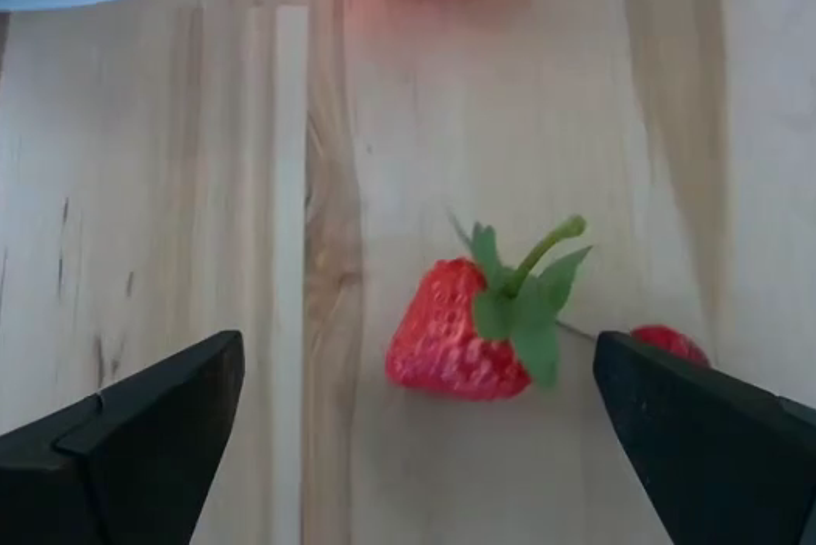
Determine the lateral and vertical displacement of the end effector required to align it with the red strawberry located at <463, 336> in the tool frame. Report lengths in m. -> Right 0.005 meters; up 0.011 meters
